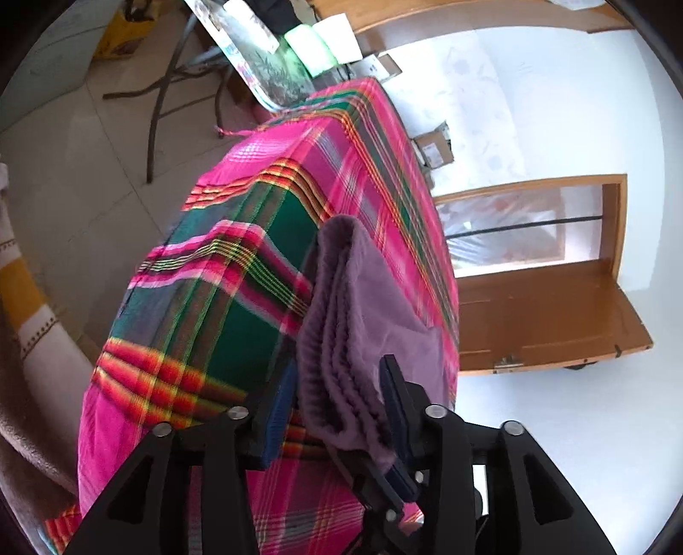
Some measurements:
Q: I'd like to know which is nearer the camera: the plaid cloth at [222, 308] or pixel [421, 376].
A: The plaid cloth at [222, 308]
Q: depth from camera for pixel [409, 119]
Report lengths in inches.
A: 48.4 inches
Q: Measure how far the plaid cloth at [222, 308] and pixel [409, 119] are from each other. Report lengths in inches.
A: 61.5 inches
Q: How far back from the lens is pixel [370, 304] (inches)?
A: 7.7 inches
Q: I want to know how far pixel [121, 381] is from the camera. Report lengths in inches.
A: 3.1 inches
